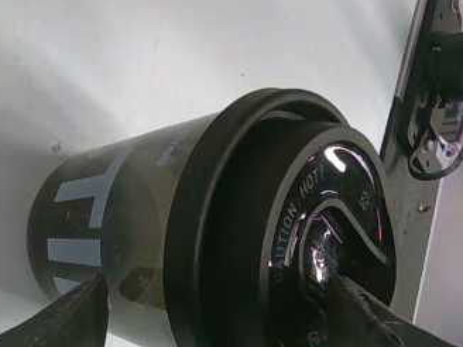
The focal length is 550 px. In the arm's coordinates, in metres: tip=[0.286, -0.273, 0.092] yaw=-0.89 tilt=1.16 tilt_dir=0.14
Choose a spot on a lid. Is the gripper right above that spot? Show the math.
Lid: at (309, 209)
Spot straight below the gripper: (213, 292)
Error right in the picture ≈ 0.009 m
Error up in the picture ≈ 0.022 m
Picture right, in the arm's axes = (cos(yaw), sin(yaw)) = (cos(-0.89), sin(-0.89)) = (0.629, -0.777)
Picture up, in the arm's axes = (-sin(yaw), cos(yaw)) = (0.777, 0.629)
Move = error right × picture right + error up × picture up = 0.009 × (0.629, -0.777) + 0.022 × (0.777, 0.629) = (0.023, 0.007) m
Goal = tip + move = (0.286, -0.273) + (0.023, 0.007) = (0.309, -0.266) m
Distance to move = √(0.023² + 0.007²) = 0.024 m
Lined up (within 0.02 m)? 0.024 ≥ 0.02, so no
